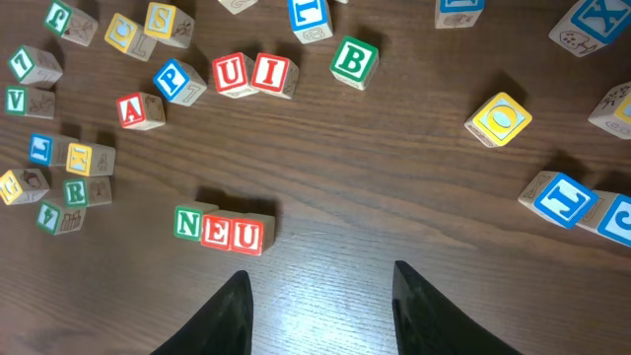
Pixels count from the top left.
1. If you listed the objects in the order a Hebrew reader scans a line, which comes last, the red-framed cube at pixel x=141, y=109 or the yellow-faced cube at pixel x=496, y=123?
the red-framed cube
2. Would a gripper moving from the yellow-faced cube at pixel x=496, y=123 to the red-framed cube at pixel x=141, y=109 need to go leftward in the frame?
yes
